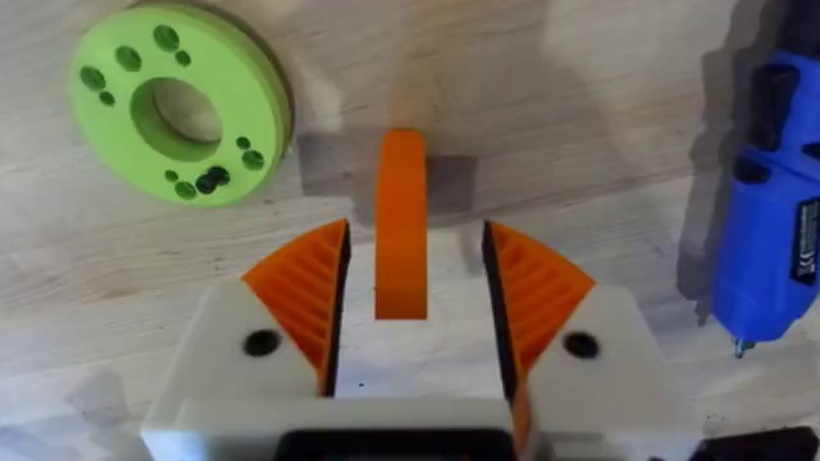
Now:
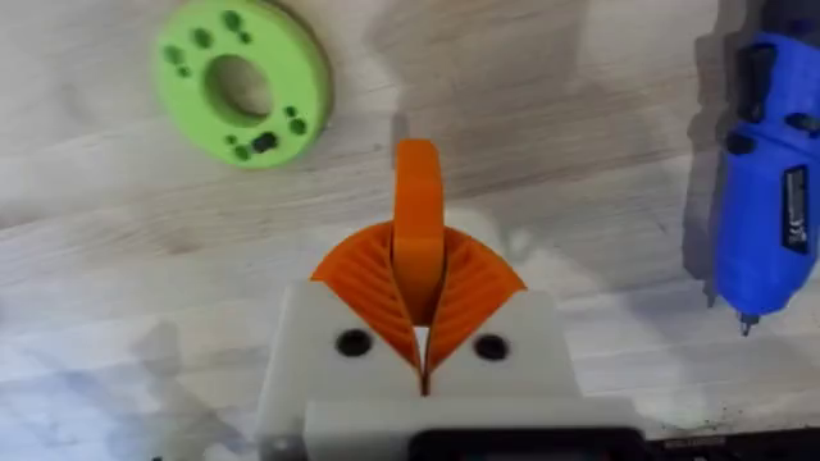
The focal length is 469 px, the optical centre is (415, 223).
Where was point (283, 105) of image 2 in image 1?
[233, 136]
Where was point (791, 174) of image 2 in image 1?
[806, 206]
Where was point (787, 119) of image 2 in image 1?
[805, 149]
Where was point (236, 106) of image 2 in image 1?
[177, 134]
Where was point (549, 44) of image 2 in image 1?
[543, 60]
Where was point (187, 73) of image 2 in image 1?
[111, 100]
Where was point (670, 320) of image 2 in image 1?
[660, 340]
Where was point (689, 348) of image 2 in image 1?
[678, 366]
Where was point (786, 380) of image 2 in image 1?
[768, 390]
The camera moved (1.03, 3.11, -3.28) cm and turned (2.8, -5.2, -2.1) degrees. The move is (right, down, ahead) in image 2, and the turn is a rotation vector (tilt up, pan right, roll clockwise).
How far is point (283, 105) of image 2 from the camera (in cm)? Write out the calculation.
In image 1: (233, 136)
Lens distortion: small
Corrected for the turn = (233, 136) rotated by (-2.8, 5.2, 2.1) degrees = (284, 156)
Disparity in y = 156 - 105 = 51 px
Pixels from centre = 156 - 223 = -67 px
Depth = (focal length * move down - pixels from centre * move ahead) / disparity = (469 * 3.11 - (-67) * (-3.28)) / 51 = (1458.59 - 219.76) / 51 = 1238.83 / 51 = 24.3 cm
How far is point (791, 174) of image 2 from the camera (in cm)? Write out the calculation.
In image 1: (806, 206)
Lens distortion: small
Corrected for the turn = (806, 206) rotated by (-2.8, 5.2, 2.1) degrees = (884, 245)
Disparity in x = 884 - 791 = 93 px
Pixels from centre = 884 - 415 = 469 px
Depth = (focal length * move right - pixels from centre * move ahead) / disparity = (469 * 1.03 - 469 * (-3.28)) / 93 = (483.07 - (-1538.32)) / 93 = 2021.39 / 93 = 21.7 cm
